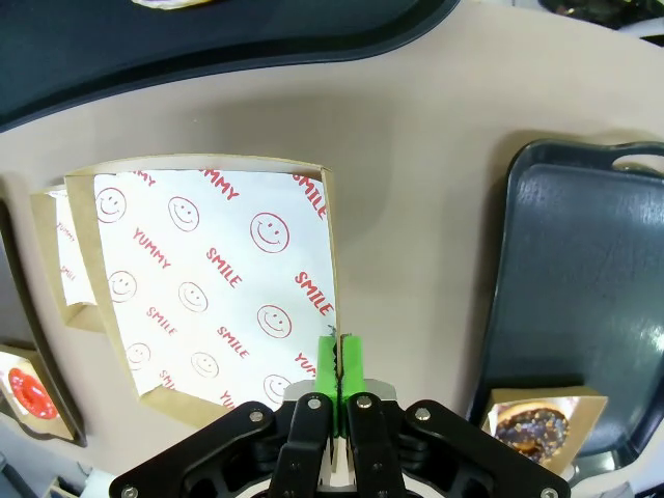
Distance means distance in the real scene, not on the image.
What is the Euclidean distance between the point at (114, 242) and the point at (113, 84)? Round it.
It comes to 16 centimeters.
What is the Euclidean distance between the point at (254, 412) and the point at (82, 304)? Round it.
It comes to 33 centimeters.
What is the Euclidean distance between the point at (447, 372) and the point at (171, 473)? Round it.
It comes to 30 centimeters.
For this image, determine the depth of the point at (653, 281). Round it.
27 centimeters.
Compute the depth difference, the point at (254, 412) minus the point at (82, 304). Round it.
Something like -23 centimeters.
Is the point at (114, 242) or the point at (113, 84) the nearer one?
Looks like the point at (114, 242).
